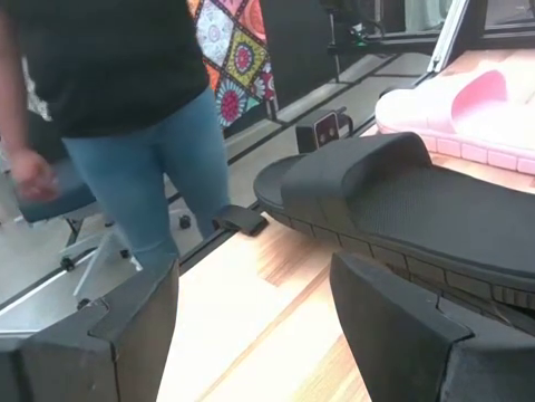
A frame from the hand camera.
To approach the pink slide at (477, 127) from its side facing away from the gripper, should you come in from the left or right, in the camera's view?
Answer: right
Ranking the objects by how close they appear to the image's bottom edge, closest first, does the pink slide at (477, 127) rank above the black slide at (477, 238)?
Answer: no
